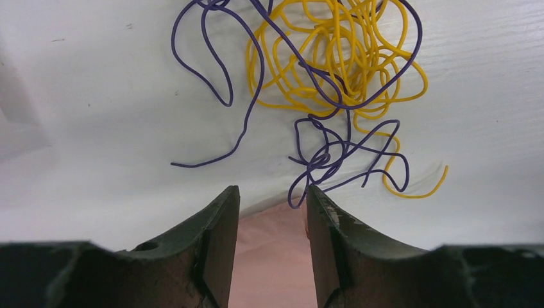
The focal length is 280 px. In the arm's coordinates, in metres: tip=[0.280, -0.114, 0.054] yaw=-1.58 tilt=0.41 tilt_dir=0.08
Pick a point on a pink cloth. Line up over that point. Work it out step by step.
Pink cloth: pixel (272, 257)
Going straight down, the gripper lands at: (276, 150)
Error right in the picture ~ -0.003 m
Error up in the picture ~ -0.091 m
Picture right, in the arm's axes = (cos(yaw), sin(yaw)) = (cos(-1.58), sin(-1.58)) = (-0.009, -1.000)
Picture up, in the arm's axes = (-sin(yaw), cos(yaw)) = (1.000, -0.009)
Move = error right * picture right + error up * picture up = -0.003 * (-0.009, -1.000) + (-0.091) * (1.000, -0.009) = (-0.091, 0.004) m
Target = tip + move = (0.280, -0.114) + (-0.091, 0.004) = (0.189, -0.110) m
Length of the move = sqrt((-0.091)**2 + 0.004**2) = 0.091 m
Already lined up (within 0.02 m)? 0.091 >= 0.02, so no
